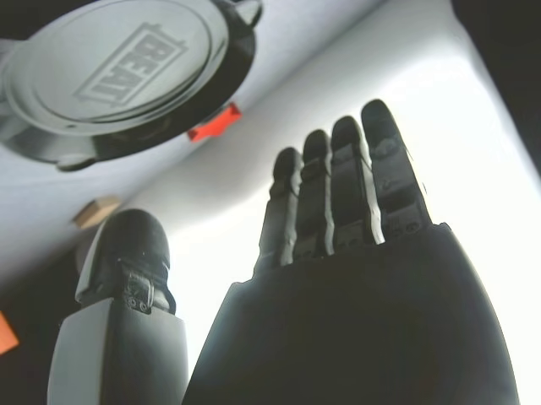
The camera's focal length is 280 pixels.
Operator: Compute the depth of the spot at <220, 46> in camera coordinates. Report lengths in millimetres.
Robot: It's about 188 millimetres away.
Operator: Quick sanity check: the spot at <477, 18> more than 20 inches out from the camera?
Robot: No.
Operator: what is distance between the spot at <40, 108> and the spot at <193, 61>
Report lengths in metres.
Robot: Straight line: 0.096 metres.
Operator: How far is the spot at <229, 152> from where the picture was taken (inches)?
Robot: Its depth is about 14.2 inches.
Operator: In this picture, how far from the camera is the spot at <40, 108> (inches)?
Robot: Estimated at 5.9 inches.
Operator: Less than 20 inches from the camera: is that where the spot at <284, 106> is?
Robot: Yes.
